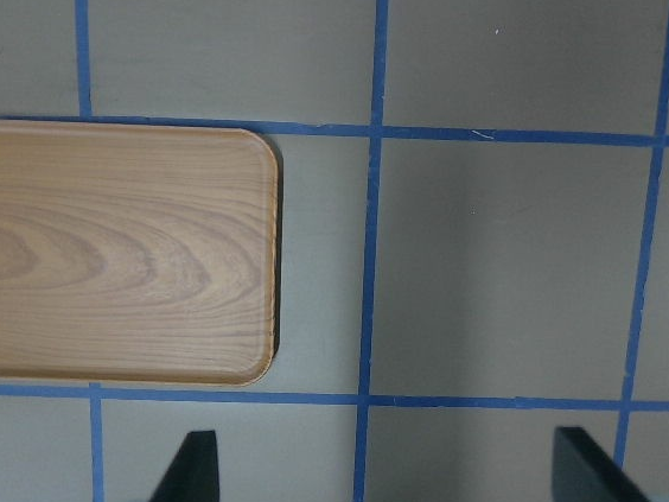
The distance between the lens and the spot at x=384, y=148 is 466 mm.
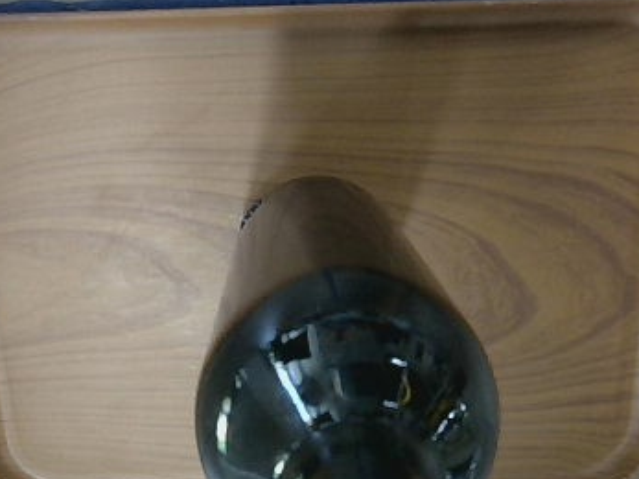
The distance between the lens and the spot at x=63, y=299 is 369 mm.
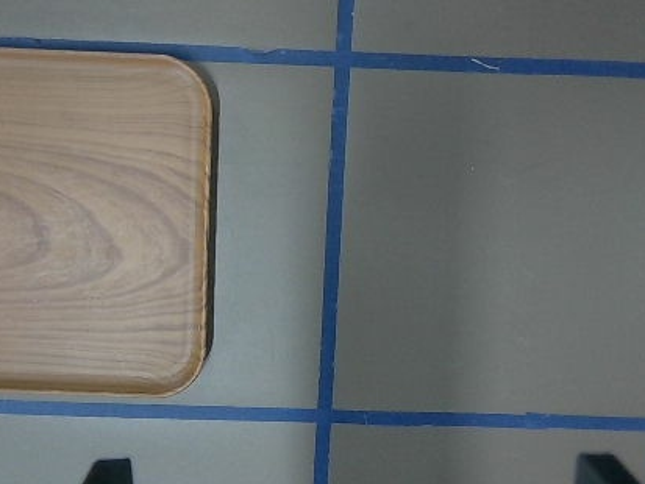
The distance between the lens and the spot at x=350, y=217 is 476 mm.
